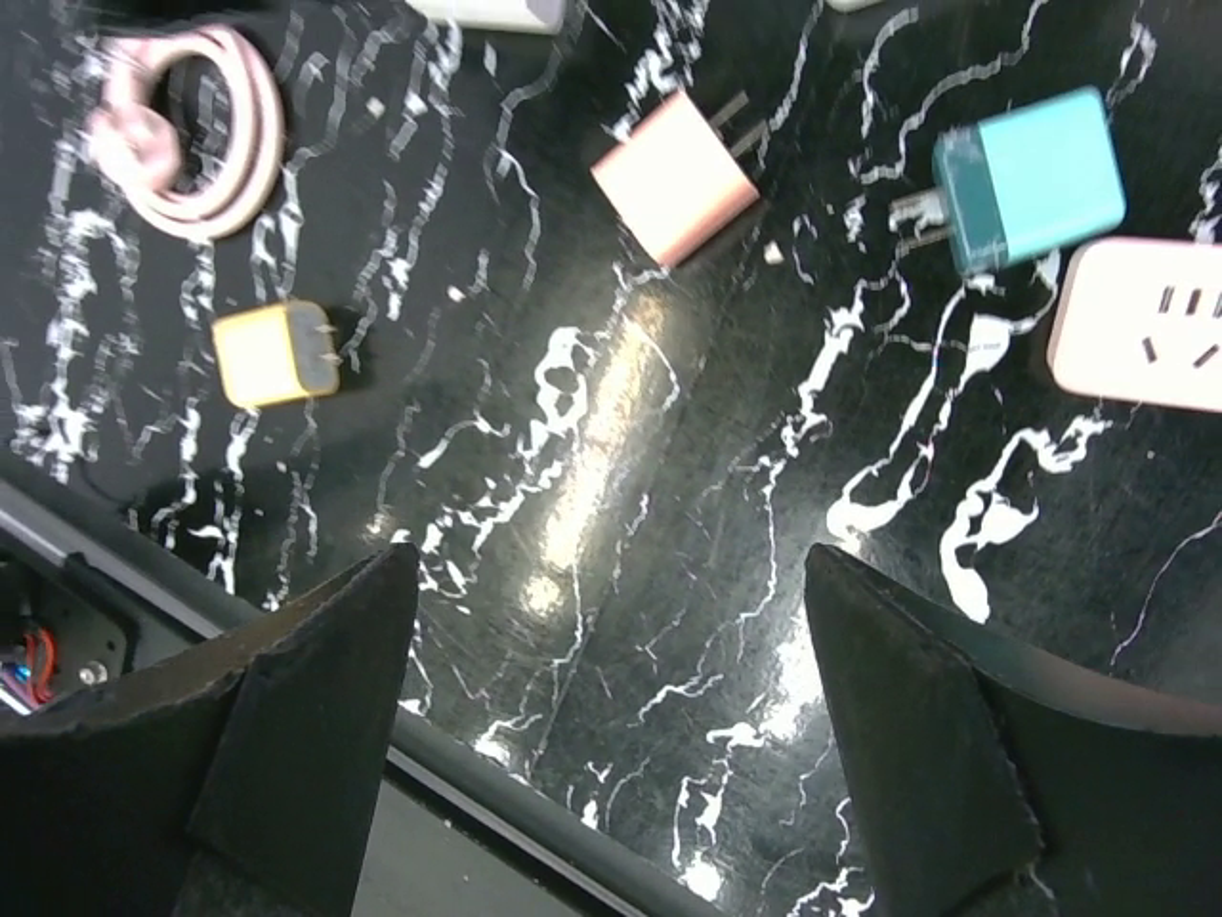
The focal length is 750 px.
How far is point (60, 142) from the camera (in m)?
0.399
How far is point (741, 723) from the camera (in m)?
0.302
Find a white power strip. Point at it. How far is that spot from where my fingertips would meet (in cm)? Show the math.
Where the fingertips would meet: pixel (609, 564), depth ≈ 14.9 cm
White power strip: pixel (1138, 319), depth ≈ 21.0 cm
Forward = object depth − fingertip depth = 21.0 − 14.9 = 6.1 cm
Right of the fingertips ≈ 15.0 cm
Down from the fingertips ≈ -6.1 cm
Straight-line distance = √(forward² + right² + down²) = √(6.1² + 15.0² + (-6.1)²) = 17.3 cm
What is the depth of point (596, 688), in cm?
32.5
